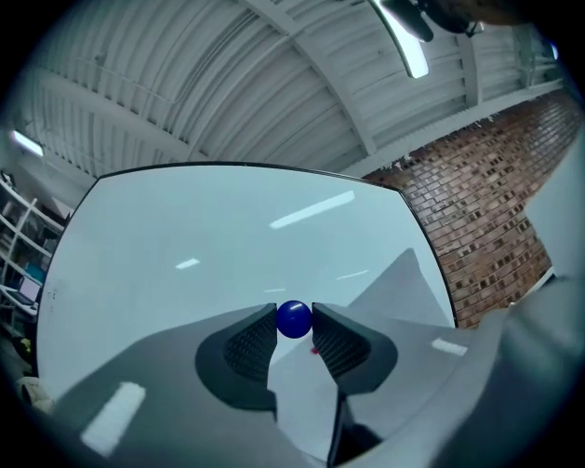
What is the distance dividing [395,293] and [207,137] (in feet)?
5.419

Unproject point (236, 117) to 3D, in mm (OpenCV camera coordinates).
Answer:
(-474, -992, 946)

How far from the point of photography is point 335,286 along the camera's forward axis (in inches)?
8.85

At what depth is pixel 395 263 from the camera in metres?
0.270

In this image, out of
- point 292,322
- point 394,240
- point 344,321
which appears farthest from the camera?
point 394,240

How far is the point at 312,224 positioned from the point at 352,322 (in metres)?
0.228

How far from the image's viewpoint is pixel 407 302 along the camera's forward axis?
0.227 meters

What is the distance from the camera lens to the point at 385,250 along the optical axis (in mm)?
283

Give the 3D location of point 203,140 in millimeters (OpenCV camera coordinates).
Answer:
(-855, -894, 1066)

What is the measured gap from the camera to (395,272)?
259 millimetres

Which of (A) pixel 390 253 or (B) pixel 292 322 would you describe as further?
(A) pixel 390 253

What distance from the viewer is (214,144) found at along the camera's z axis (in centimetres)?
112.7

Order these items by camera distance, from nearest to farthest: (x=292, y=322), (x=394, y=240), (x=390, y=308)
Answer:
1. (x=292, y=322)
2. (x=390, y=308)
3. (x=394, y=240)

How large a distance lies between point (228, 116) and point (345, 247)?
1380 millimetres

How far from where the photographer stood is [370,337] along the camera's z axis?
47 millimetres

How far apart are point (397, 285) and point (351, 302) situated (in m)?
0.125

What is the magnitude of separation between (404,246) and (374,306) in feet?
0.622

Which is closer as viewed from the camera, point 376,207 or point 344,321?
point 344,321

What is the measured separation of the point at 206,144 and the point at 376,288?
1.645 meters

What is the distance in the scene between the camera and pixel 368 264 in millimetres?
257

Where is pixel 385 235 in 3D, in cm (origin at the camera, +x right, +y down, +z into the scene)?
(22.6, 0.5, 30.6)

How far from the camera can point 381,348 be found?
0.131 feet

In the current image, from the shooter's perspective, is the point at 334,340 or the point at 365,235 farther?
the point at 365,235
